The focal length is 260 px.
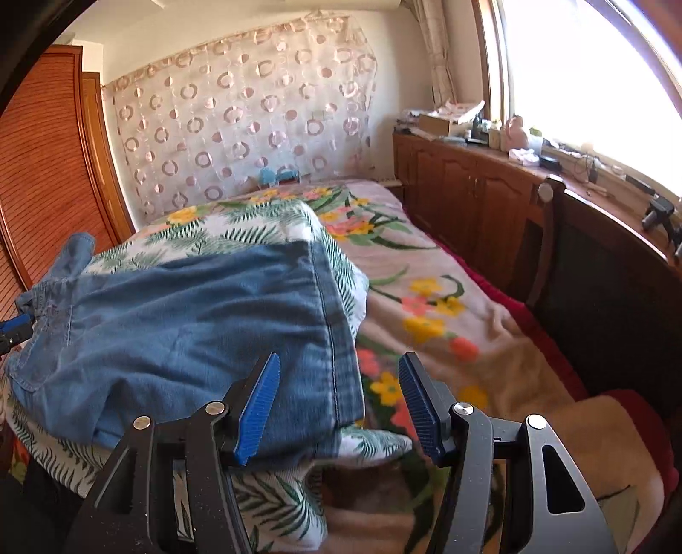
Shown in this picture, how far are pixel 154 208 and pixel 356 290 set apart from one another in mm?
2170

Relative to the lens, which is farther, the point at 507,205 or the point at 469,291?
the point at 507,205

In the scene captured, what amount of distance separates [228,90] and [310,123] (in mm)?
695

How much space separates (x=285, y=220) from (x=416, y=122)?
1706 mm

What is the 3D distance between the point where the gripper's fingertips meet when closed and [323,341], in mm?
69

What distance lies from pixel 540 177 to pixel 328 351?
1001 millimetres

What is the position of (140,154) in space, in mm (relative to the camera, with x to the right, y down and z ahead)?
(-1615, -1125, 1489)

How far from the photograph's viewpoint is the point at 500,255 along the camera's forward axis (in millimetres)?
1051

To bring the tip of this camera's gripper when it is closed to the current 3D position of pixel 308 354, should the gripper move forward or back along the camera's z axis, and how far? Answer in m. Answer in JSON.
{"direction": "forward", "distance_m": 0.059}

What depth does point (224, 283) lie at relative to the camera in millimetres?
248

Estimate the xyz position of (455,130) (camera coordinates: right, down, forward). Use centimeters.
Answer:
(69.3, -95.8, 124.6)

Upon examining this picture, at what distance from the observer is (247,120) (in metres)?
1.59

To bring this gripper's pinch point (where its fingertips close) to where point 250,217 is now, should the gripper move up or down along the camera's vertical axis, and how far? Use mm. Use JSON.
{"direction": "up", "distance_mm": 165}

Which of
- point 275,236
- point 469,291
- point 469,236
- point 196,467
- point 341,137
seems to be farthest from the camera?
point 341,137

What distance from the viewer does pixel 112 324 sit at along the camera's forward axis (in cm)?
19.8

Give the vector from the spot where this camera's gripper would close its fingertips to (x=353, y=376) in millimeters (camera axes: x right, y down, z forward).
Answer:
(9, 21, 46)

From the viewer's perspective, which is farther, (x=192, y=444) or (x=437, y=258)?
(x=437, y=258)

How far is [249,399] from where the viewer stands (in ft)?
0.27

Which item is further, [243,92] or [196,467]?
[243,92]

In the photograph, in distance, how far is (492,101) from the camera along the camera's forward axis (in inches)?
44.54

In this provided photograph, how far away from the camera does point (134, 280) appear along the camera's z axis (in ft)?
0.81

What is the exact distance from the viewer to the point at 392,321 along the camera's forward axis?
21.53 inches

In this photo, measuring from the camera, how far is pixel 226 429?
69 mm

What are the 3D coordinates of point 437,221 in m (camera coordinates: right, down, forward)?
(0.629, -0.448, 1.559)

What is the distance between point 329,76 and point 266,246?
192.5 centimetres

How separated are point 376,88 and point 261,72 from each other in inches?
34.39

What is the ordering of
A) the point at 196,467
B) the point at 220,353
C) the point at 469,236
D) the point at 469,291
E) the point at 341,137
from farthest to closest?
the point at 341,137
the point at 469,236
the point at 469,291
the point at 220,353
the point at 196,467
